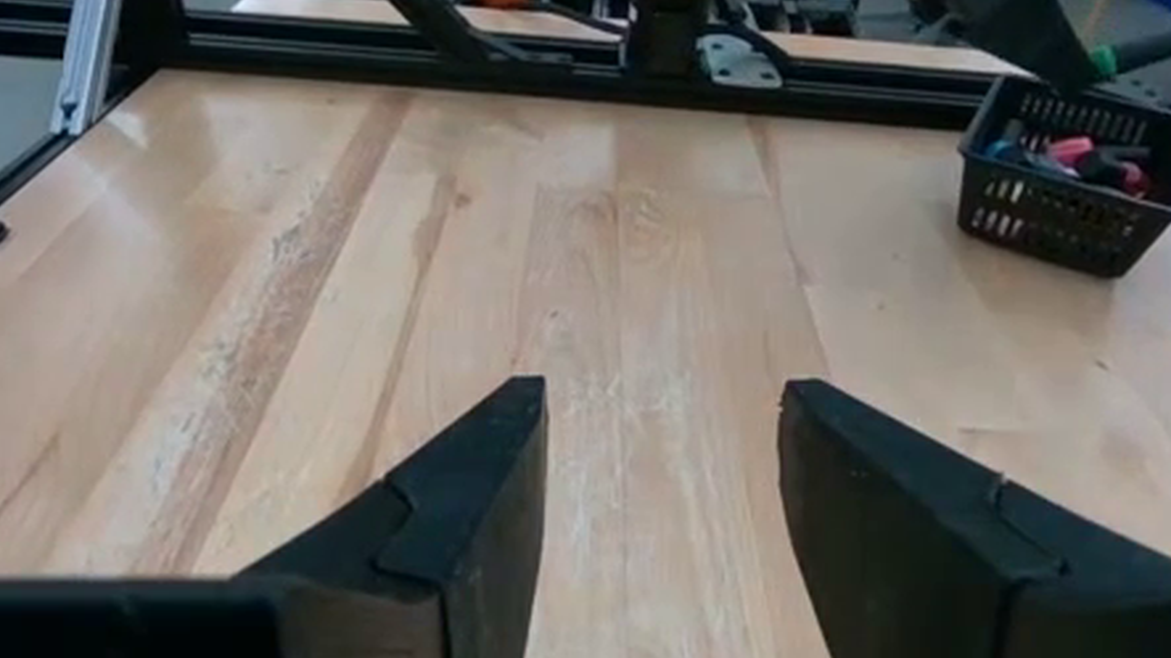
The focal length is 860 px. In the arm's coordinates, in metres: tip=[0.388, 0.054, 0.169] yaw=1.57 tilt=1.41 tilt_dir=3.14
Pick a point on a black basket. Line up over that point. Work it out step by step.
Black basket: at (1066, 220)
Going straight down, the gripper lands: below the image
Gap right in the image ~ 0.249 m
Gap up in the image ~ 0.315 m
Image right, in the arm's axes = (cos(yaw), sin(yaw)) = (cos(1.57), sin(1.57)) = (0.001, 1.000)
Image up, in the arm's axes = (-sin(yaw), cos(yaw)) = (-1.000, 0.001)
Move = gap right * image right + gap up * image up = 0.249 * (0.001, 1.000) + 0.315 * (-1.000, 0.001) = (-0.315, 0.249) m
Target = tip + move = (0.388, 0.054) + (-0.315, 0.249) = (0.073, 0.303) m
Length of the move = sqrt((-0.315)**2 + 0.249**2) = 0.402 m
Lined up to begin with (within 0.02 m)? 0.402 >= 0.02, so no
